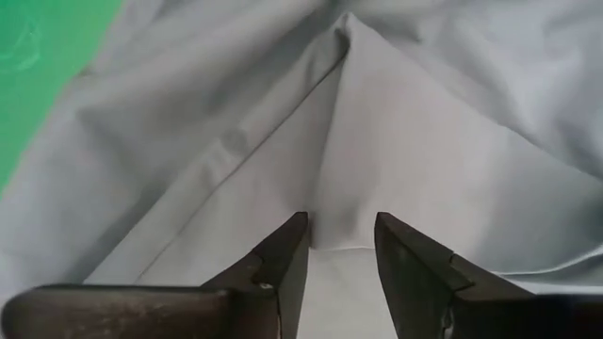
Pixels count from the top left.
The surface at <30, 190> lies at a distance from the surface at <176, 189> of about 2.0 inches.
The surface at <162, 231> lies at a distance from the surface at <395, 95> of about 4.5 inches.
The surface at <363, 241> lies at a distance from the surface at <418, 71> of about 3.2 inches.
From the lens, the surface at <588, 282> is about 5.5 inches away.
